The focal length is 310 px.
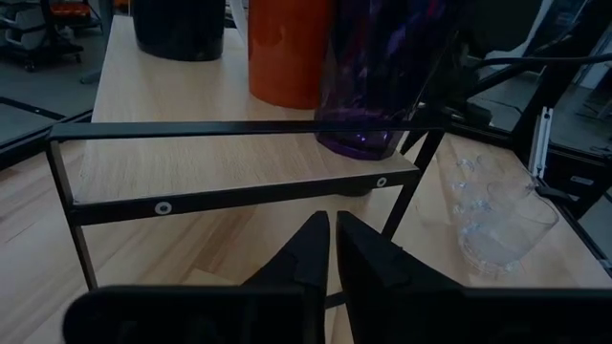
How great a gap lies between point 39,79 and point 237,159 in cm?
314.8

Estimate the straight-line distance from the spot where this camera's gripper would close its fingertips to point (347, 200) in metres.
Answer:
0.317

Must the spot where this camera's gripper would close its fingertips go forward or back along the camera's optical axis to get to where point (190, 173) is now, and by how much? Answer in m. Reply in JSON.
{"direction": "forward", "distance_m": 0.053}

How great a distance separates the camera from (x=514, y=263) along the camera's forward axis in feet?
1.264

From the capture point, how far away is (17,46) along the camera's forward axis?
254.2 cm

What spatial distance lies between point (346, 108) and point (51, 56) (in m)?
3.551

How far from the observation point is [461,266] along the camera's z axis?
36.3 cm

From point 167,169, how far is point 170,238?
183 millimetres

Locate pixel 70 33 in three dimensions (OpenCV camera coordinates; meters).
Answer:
(-2.253, -1.340, 2.902)

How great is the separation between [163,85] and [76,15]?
12.426 feet

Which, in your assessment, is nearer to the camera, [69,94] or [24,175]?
[24,175]

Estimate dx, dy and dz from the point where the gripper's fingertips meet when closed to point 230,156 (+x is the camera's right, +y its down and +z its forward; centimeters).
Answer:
(-5.6, -3.0, 7.3)

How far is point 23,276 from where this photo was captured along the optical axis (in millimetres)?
241

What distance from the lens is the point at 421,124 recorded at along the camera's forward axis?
0.660ft

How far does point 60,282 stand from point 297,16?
0.281 metres

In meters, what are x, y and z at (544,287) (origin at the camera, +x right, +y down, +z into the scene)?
(0.278, 0.132, 0.360)

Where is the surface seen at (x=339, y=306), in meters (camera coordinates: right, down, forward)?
(0.029, 0.120, 0.281)

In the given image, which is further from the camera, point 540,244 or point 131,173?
point 540,244

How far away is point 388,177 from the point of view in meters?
0.206

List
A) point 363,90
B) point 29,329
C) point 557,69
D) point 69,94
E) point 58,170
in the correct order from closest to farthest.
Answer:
point 58,170 < point 363,90 < point 29,329 < point 557,69 < point 69,94

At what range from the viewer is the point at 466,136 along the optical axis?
717mm

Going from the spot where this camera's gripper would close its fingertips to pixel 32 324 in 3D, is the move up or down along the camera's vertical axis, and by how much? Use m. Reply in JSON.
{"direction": "down", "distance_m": 0.086}

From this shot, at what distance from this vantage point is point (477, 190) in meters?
0.386

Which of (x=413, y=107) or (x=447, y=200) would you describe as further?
(x=447, y=200)

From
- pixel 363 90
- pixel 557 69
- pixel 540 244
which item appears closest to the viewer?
pixel 363 90

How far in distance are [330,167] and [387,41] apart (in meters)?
0.079

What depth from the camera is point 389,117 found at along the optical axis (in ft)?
0.638
